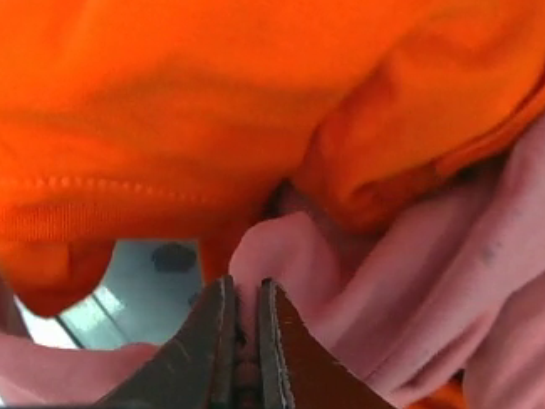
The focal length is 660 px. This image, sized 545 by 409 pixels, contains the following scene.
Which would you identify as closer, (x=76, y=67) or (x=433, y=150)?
(x=76, y=67)

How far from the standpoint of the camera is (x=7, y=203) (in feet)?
0.62

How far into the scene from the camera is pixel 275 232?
0.578ft

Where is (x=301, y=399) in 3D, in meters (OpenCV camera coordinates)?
(0.003, 0.024, 0.081)

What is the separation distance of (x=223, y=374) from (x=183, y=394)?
1.1 centimetres

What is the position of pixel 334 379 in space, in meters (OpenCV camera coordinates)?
(0.008, 0.024, 0.088)

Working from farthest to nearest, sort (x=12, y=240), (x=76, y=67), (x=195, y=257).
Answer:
(x=195, y=257) → (x=12, y=240) → (x=76, y=67)

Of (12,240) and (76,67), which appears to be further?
(12,240)

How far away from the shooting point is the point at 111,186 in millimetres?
185

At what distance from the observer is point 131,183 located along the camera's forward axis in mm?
186

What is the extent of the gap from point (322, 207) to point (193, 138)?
4.6cm

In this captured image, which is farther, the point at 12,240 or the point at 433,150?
the point at 12,240

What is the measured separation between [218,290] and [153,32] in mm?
61

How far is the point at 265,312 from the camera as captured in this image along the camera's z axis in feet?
0.39

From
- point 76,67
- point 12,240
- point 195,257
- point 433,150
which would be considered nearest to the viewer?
point 76,67

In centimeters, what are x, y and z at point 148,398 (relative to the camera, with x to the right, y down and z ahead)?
(-1.6, 2.4, 8.2)

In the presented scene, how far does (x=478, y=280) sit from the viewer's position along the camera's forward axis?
17.5cm

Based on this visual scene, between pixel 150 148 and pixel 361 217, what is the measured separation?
0.06m

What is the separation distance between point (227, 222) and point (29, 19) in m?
0.08

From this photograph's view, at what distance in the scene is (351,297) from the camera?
0.570ft

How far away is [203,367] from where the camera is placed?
9.2 cm

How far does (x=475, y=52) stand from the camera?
166mm
